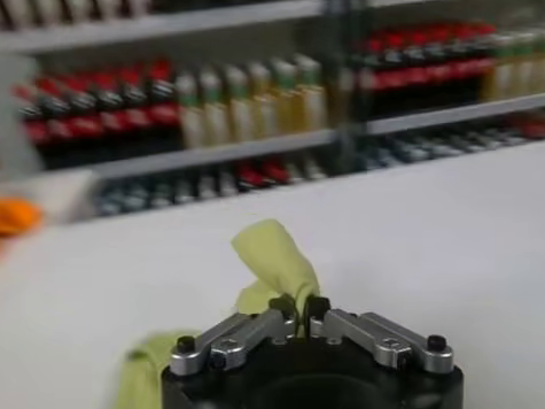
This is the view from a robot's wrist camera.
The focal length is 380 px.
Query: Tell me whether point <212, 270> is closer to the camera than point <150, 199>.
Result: Yes.
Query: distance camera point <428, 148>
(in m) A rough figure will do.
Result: About 1.3 meters.
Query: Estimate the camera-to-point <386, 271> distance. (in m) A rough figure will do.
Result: About 0.4 meters.
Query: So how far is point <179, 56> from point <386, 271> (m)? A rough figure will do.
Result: About 1.1 meters.
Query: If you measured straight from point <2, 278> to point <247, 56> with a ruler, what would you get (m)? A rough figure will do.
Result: About 1.1 meters.
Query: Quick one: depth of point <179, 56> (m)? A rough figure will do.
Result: About 1.3 meters.
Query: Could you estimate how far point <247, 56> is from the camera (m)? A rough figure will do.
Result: About 1.3 meters.
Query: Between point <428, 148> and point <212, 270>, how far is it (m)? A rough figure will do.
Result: About 1.1 meters.
